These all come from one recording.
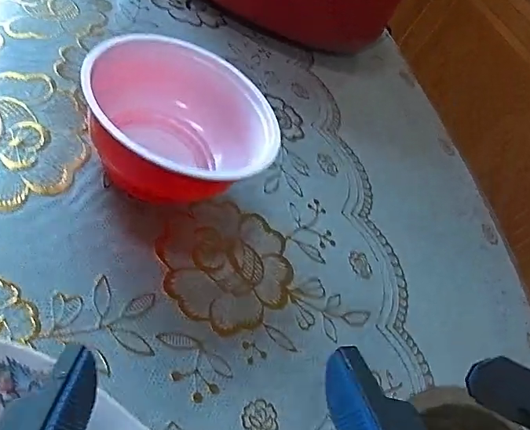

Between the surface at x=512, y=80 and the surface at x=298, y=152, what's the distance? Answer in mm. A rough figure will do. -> 1116 millimetres
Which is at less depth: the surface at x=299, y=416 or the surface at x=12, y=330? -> the surface at x=12, y=330
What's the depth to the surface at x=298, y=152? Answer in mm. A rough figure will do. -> 381 millimetres
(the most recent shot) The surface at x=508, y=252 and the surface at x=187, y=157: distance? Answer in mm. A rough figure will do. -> 367 millimetres
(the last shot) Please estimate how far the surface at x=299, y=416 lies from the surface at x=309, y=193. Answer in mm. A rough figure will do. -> 170 millimetres
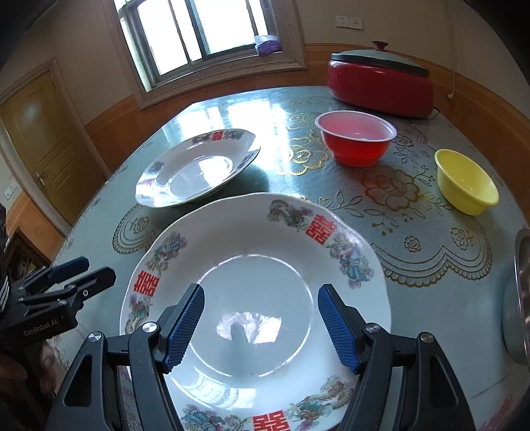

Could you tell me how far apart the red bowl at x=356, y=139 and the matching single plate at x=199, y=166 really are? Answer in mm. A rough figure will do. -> 240 millimetres
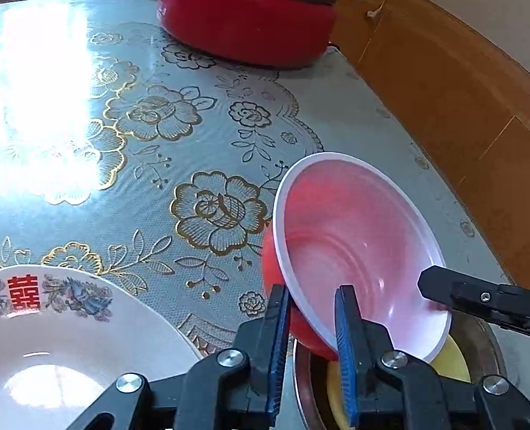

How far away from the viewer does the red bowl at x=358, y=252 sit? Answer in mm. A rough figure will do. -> 199 millimetres
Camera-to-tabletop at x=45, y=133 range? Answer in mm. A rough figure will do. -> 288 millimetres
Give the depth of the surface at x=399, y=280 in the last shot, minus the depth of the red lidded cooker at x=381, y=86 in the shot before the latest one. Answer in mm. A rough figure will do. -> -134 millimetres
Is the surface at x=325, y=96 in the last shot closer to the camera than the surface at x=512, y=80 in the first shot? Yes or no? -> yes
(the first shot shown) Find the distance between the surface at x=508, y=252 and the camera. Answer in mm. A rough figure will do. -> 479 millimetres
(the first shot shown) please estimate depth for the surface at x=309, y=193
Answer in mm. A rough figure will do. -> 358 millimetres
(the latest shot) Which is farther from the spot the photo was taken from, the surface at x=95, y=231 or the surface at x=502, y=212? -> the surface at x=502, y=212
